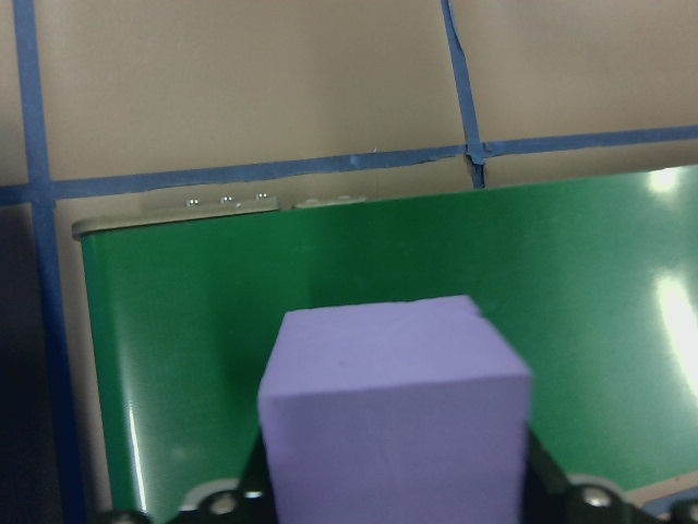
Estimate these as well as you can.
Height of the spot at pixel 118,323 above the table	2.7 inches
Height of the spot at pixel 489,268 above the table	2.7 inches
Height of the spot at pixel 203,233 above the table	2.8 inches
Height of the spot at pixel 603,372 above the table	2.7 inches
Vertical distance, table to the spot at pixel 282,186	0.0 inches
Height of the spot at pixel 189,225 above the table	2.8 inches
